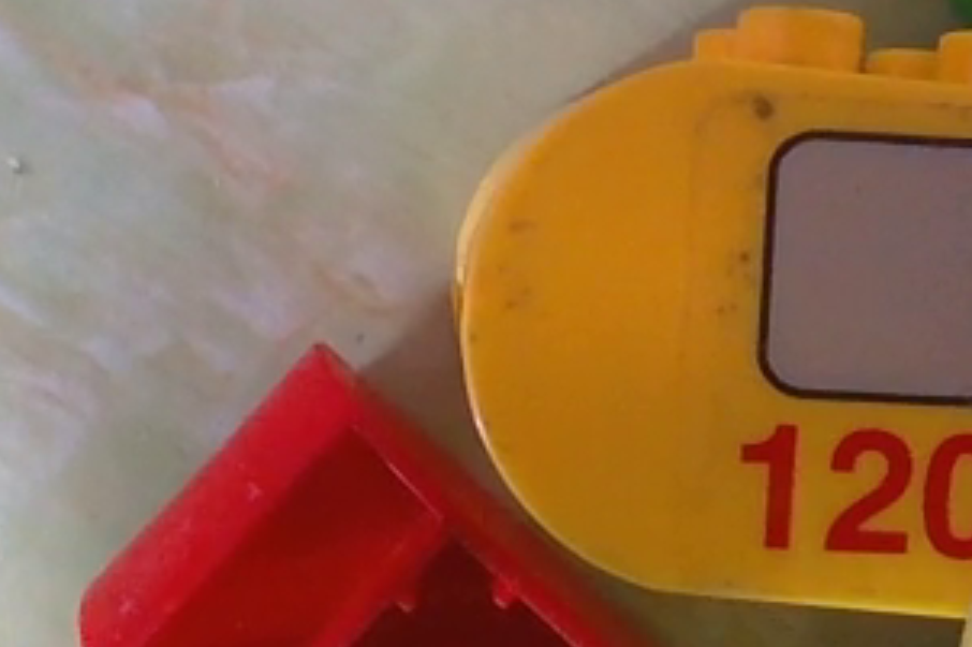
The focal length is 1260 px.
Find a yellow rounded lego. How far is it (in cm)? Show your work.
Location: (893, 358)
Opposite edges: (875, 606), (914, 53)
Span in the image = √((914 - 875)² + (606 - 53)²) = 554 px
Real span ≈ 4.2 cm
Distance from the camera = focal length · real span / span in the image = 1260 · 4.2 / 554 = 9.6 cm
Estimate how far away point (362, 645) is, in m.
0.099
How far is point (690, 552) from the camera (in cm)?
8.9
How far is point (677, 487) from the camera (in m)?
0.089
